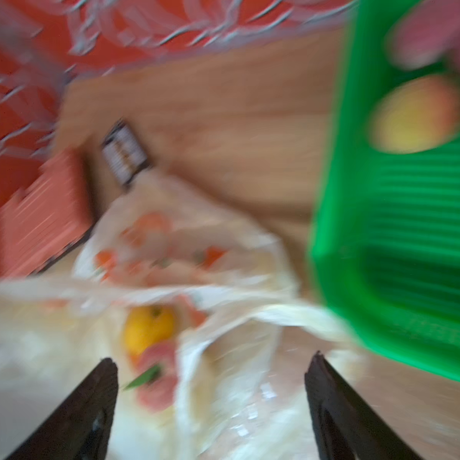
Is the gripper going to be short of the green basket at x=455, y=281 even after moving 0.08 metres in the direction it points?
Yep

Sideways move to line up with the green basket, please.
Right by 0.238 metres

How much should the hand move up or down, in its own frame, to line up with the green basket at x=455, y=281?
Down by 0.073 metres

